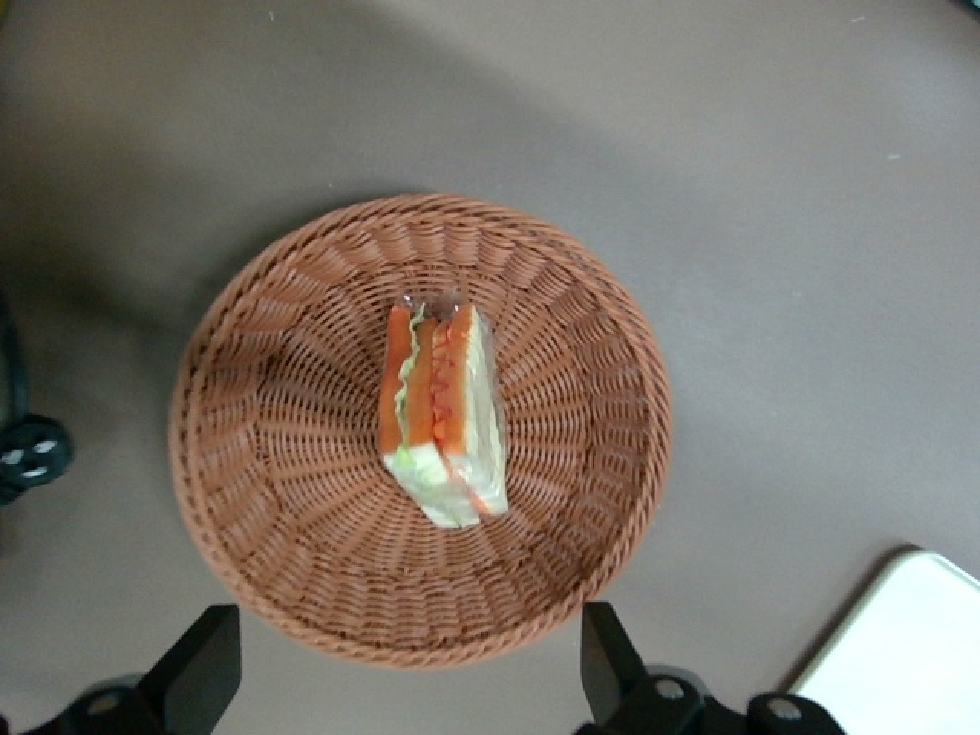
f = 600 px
Do you know how wide the basket is? Round it.
Something like 0.29 metres.
